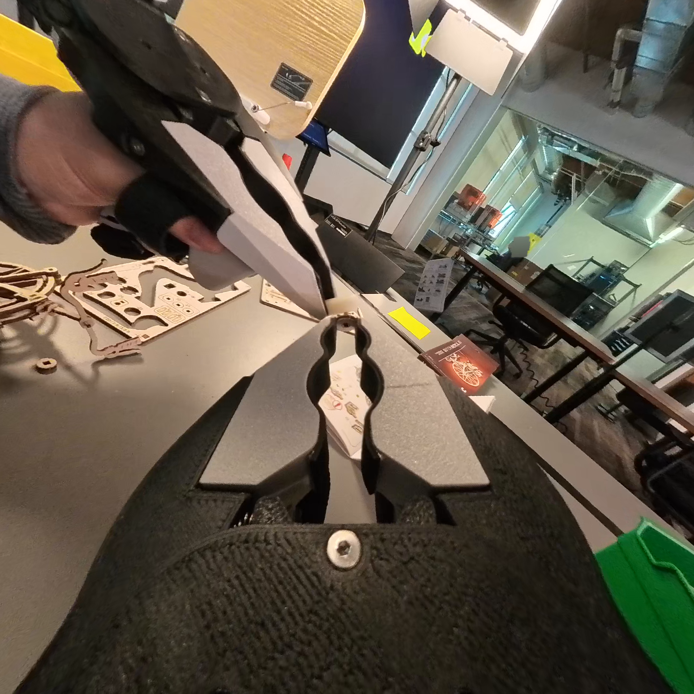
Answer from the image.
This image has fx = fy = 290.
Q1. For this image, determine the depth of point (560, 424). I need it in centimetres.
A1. 244.7

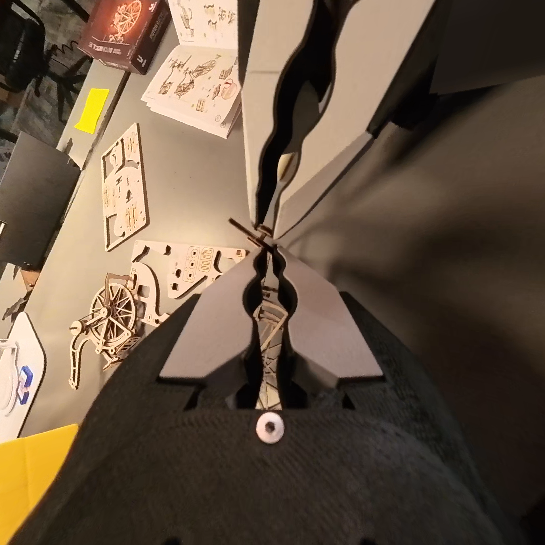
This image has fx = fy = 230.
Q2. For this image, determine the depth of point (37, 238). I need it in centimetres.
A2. 46.5

